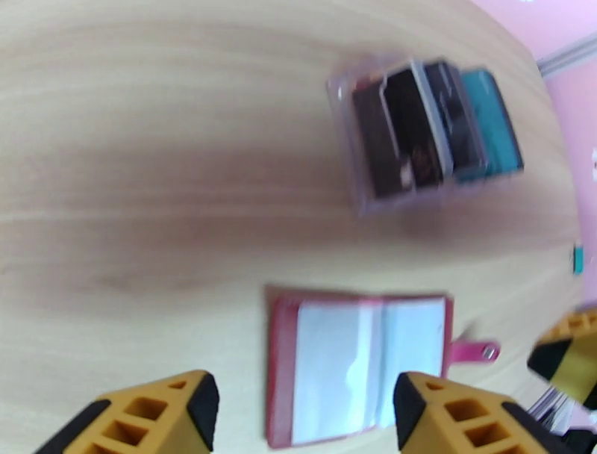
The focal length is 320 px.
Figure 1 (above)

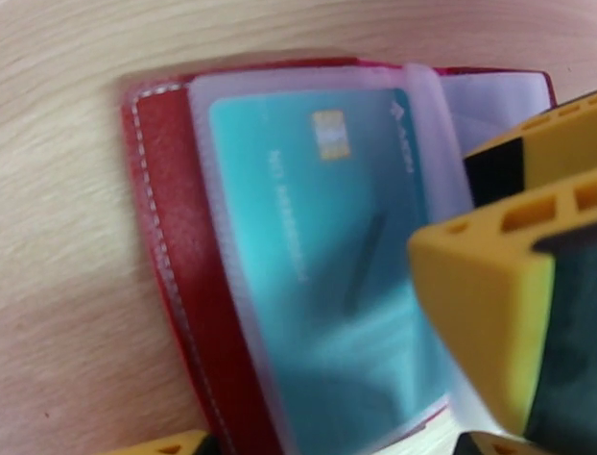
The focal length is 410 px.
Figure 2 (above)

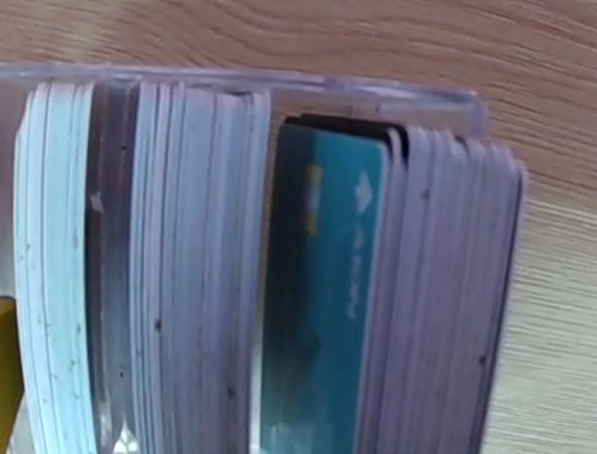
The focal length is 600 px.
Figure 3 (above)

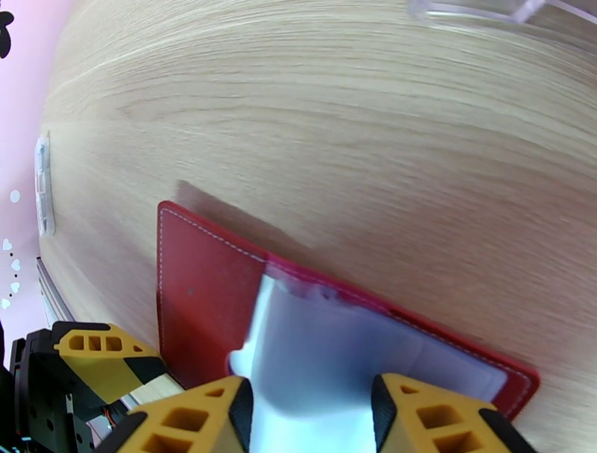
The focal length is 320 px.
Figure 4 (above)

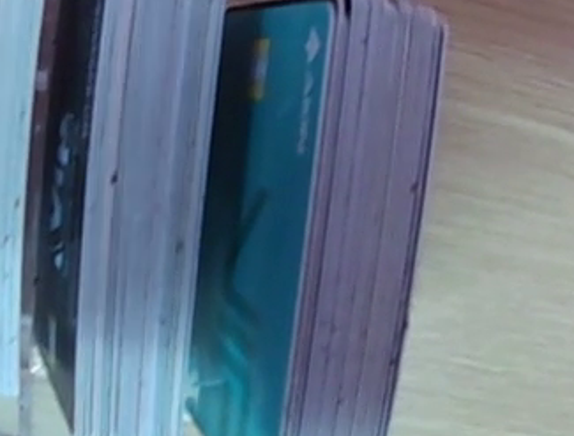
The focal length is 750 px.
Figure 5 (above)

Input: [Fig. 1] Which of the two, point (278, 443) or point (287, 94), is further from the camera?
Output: point (287, 94)
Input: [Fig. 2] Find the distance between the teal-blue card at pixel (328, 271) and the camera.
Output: 91 millimeters
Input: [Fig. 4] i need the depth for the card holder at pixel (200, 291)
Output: 122 millimeters
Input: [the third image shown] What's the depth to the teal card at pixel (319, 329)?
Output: 84 millimeters
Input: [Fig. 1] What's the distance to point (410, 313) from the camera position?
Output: 215 millimeters
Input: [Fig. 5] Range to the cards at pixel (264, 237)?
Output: 120 millimeters
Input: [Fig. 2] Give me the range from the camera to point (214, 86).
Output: 81 millimeters
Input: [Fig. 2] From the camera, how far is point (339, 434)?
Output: 95 millimeters
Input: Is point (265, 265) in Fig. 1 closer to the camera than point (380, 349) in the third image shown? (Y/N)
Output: N
